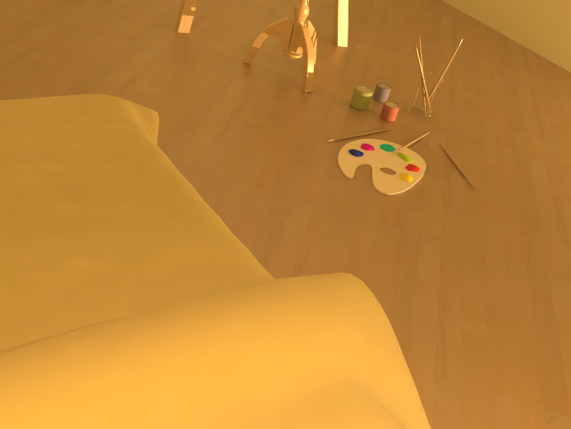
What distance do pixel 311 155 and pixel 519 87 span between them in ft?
4.83

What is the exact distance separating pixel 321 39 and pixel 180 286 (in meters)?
2.50

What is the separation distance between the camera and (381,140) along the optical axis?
8.61ft

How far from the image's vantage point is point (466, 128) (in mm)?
2886

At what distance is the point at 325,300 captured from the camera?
3.47 ft

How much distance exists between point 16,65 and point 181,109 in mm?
592

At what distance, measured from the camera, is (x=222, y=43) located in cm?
310

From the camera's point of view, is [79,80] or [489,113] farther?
[489,113]

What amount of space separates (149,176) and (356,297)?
0.46m

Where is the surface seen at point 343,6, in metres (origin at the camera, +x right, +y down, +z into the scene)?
(0.26, -0.94, 3.30)

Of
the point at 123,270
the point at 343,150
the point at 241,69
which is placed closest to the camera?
the point at 123,270

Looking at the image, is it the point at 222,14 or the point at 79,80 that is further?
the point at 222,14

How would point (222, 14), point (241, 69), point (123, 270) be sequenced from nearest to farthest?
1. point (123, 270)
2. point (241, 69)
3. point (222, 14)

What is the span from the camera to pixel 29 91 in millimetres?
2402

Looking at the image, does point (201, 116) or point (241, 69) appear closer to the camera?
point (201, 116)

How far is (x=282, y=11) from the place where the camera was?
3.62 metres

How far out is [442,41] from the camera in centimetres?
375

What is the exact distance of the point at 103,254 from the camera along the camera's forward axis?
1.13 metres

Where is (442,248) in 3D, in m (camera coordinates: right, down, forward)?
(0.46, 0.10, 2.12)

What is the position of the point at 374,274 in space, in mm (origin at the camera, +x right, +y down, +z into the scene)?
(239, 160, 1951)

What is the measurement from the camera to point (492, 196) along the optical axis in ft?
8.07

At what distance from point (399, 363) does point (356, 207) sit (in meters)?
1.15

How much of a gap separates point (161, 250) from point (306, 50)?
1.82 m
